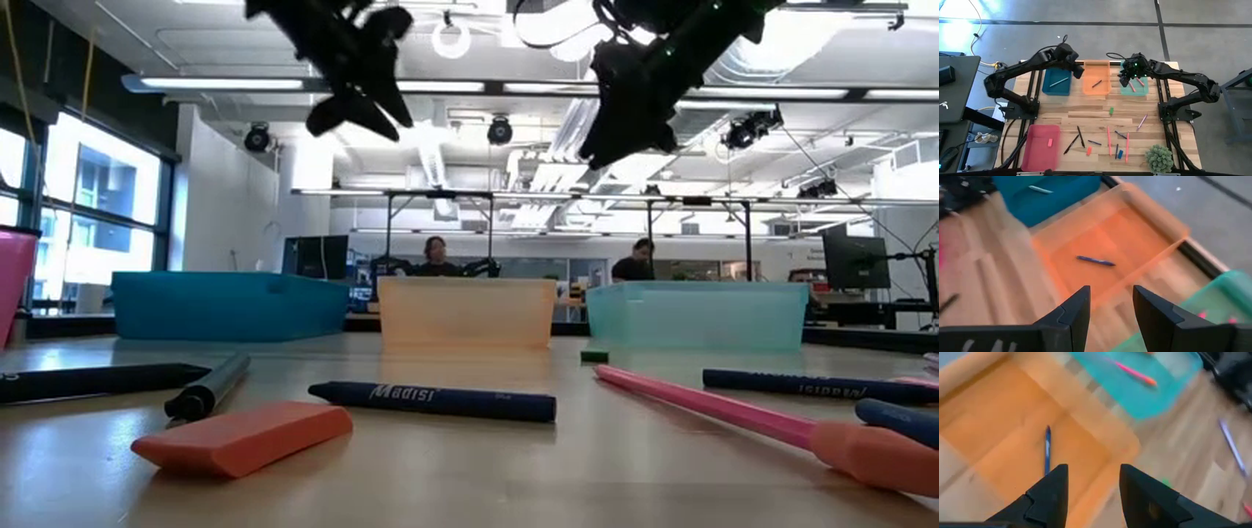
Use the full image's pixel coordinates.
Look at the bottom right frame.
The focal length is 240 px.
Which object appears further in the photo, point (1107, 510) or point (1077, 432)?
point (1077, 432)

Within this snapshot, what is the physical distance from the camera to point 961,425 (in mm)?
318

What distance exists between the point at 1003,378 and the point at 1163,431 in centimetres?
30.8

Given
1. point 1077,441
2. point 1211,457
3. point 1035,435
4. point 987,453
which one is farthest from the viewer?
point 1211,457

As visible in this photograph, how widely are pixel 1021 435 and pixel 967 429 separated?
0.249ft

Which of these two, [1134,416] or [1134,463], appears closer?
[1134,463]

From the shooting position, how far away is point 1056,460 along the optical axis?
14.27 inches

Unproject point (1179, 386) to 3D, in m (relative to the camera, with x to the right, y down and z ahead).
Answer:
(0.164, -0.104, 0.476)

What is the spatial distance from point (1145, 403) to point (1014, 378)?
224mm

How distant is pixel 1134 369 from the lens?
1.635 feet

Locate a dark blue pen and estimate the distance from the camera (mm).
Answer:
(1047, 449), 360 mm

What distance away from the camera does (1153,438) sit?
17.96 inches

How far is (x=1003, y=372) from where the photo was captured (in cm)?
37.0

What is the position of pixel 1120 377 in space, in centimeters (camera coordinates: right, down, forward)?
(4.2, -10.7, 40.7)

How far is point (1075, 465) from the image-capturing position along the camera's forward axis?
373mm

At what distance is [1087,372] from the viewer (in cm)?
44.4

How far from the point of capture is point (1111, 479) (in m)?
0.391

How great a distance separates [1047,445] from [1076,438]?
0.052m
